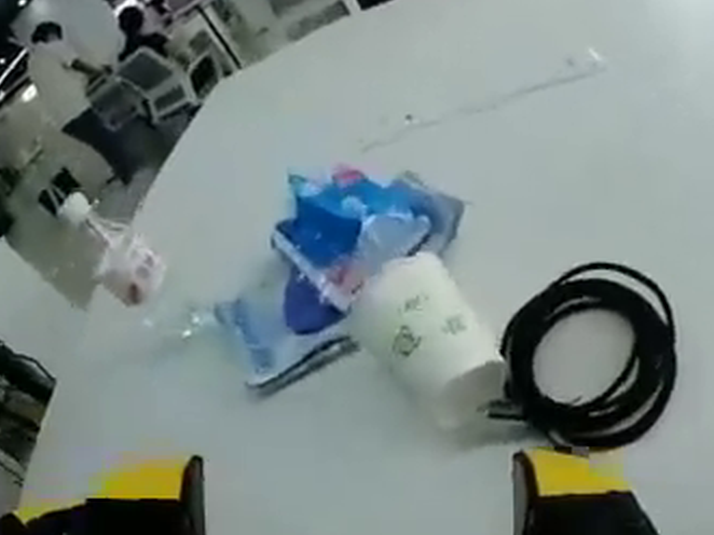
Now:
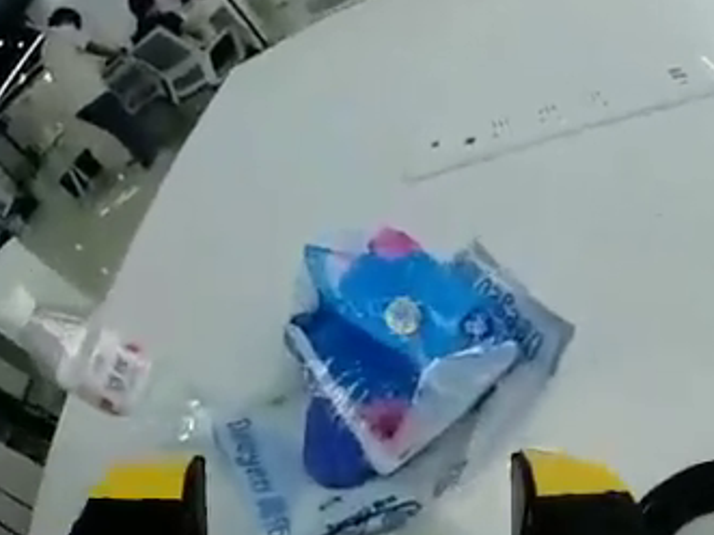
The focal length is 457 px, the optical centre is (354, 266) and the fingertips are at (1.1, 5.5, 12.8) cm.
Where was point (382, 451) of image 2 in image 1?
[340, 293]
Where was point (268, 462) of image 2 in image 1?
[256, 327]
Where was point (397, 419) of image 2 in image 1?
[347, 269]
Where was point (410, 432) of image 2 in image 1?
[358, 275]
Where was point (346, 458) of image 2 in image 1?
[316, 309]
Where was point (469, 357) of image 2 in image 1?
[397, 223]
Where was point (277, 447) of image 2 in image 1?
[263, 315]
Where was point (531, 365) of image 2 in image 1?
[440, 233]
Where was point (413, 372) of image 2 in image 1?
[357, 230]
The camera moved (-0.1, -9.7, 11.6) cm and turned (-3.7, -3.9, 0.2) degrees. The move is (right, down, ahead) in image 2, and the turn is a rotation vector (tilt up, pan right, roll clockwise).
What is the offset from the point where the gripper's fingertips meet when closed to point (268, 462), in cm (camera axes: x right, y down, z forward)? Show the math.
Same point in image 1: (256, 327)
Lens distortion: too large to triangulate
Depth by eye ≈ 25.9 cm
Right of the camera ≈ -5.3 cm
Down from the camera ≈ 12.0 cm
From the fingertips = (right, down, depth) - fingertips = (-5.3, 12.0, 25.9) - (1.1, 5.5, 12.8) = (-6.4, 6.5, 13.1) cm
Between the fingers? no
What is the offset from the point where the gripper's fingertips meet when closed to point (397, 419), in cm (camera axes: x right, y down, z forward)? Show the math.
Same point in image 1: (347, 269)
Lens distortion: small
With the camera's turn undone = (347, 269) rotated by (3.7, 3.9, -0.2) degrees = (378, 239)
Parallax in y = 239 - 419 = -180 px
Pixels from centre = 239 - 266 = -27 px
Depth = (focal length · move down - pixels from centre · move ahead) / parallax = (457 · (-9.7) - (-27) · 11.6) / (-180) = (-4432.9 - (-313.2)) / (-180) = -4119.7 / (-180) = 22.9 cm
Right of the camera ≈ 2.3 cm
Down from the camera ≈ 8.0 cm
From the fingertips = (right, down, depth) - fingertips = (2.3, 8.0, 22.9) - (1.1, 5.5, 12.8) = (1.2, 2.5, 10.1) cm
Between the fingers? no
